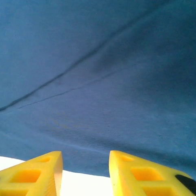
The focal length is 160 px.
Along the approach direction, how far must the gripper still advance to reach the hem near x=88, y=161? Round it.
0.08 m
